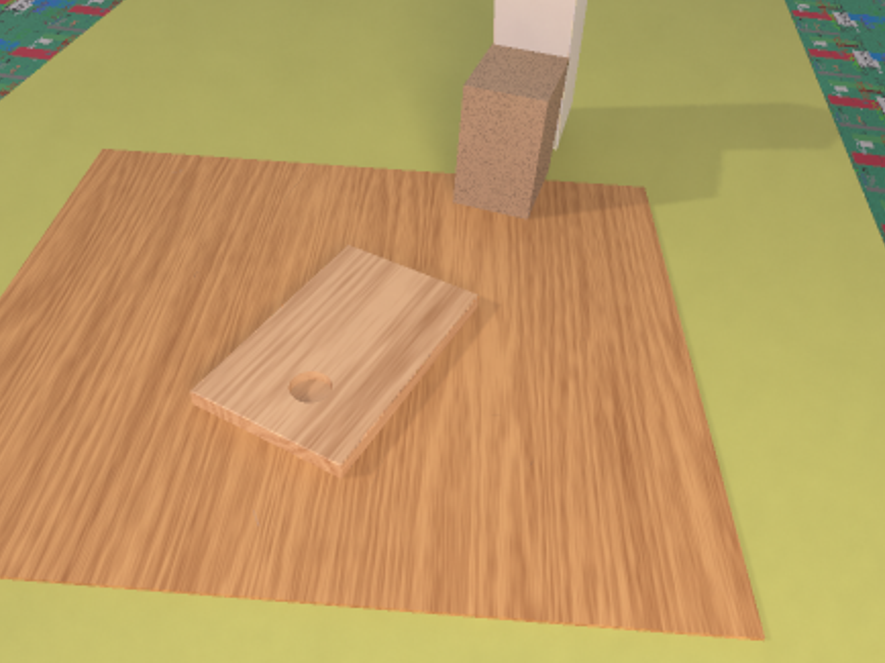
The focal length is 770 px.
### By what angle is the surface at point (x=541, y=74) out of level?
0°

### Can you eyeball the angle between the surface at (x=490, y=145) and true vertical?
0°

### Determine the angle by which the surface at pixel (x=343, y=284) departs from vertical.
90°

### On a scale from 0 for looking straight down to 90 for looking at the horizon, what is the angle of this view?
48°

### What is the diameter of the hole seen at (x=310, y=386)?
0.02 m

